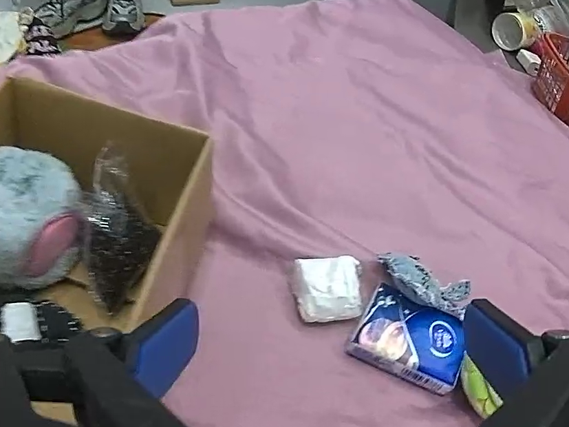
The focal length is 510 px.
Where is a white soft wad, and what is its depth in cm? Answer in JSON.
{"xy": [329, 290], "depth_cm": 32.3}
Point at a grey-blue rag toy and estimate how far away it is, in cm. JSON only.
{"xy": [418, 277], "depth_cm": 32.0}
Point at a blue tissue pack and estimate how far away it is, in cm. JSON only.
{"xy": [408, 339], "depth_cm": 31.1}
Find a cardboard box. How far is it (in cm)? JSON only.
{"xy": [184, 201], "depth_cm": 25.7}
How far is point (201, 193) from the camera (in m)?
0.30
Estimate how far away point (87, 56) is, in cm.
44.1
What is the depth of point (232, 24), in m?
0.53
